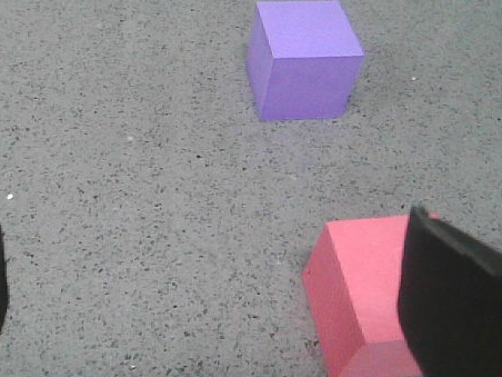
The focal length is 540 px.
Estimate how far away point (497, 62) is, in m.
0.451
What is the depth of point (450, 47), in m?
0.462
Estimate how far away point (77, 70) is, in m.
0.414
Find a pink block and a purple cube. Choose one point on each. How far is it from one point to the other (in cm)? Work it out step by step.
Pink block: pixel (351, 274), depth: about 24.9 cm
Purple cube: pixel (304, 57), depth: about 34.8 cm
Difference in the image plane: about 11.2 cm
Depth difference = 34.8 - 24.9 = 9.9 cm
Total distance = sqrt(difference in the image plane^2 + depth difference^2) = sqrt(11.2^2 + 9.9^2) = 14.9 cm
